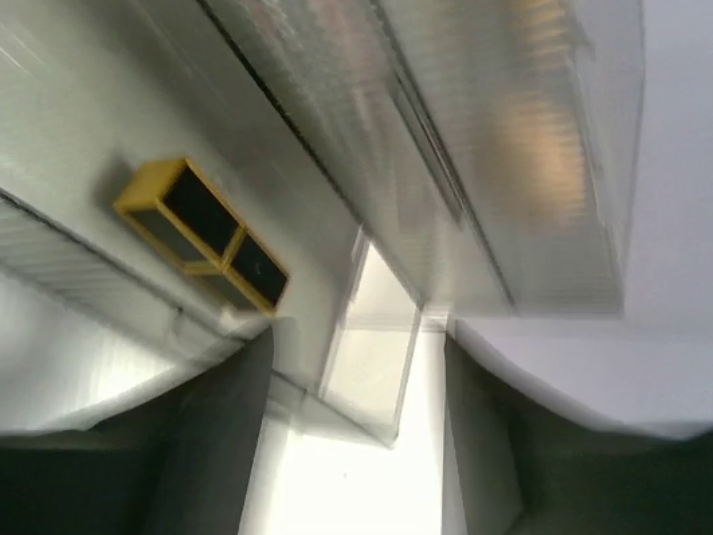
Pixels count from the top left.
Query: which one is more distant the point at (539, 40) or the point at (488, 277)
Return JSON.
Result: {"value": "point at (488, 277)"}
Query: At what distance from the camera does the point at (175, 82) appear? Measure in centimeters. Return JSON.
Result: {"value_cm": 22.2}
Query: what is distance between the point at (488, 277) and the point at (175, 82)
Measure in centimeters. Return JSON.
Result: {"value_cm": 16.0}
